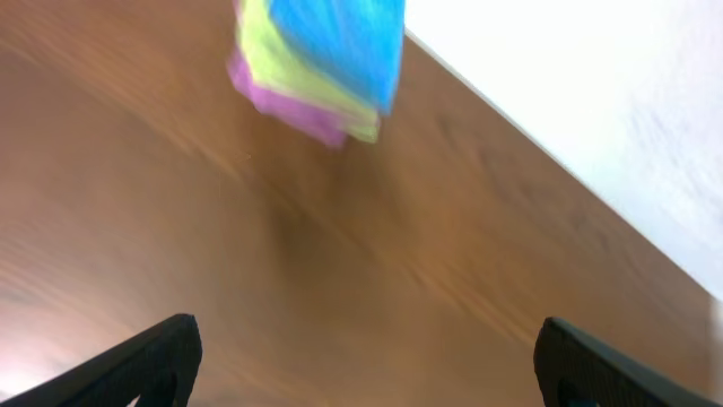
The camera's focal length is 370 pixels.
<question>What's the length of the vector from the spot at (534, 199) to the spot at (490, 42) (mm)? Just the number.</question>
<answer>272</answer>
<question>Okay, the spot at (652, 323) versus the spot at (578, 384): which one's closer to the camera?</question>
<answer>spot at (578, 384)</answer>
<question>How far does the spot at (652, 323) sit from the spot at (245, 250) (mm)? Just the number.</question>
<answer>795</answer>
